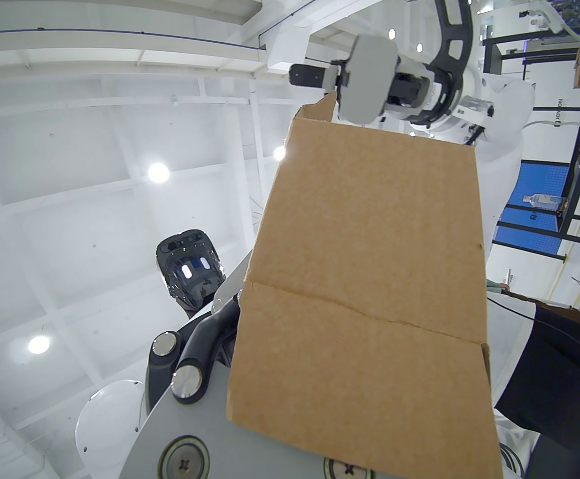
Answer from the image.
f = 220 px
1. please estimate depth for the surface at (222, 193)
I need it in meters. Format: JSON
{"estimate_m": 5.850}
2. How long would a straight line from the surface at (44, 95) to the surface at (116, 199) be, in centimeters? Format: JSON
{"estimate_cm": 229.2}
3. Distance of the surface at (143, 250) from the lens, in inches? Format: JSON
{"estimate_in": 203.1}
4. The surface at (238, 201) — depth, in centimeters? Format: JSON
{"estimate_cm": 591.8}
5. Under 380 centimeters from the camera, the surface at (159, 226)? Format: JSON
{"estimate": false}
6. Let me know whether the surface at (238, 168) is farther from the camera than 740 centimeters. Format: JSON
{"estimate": false}
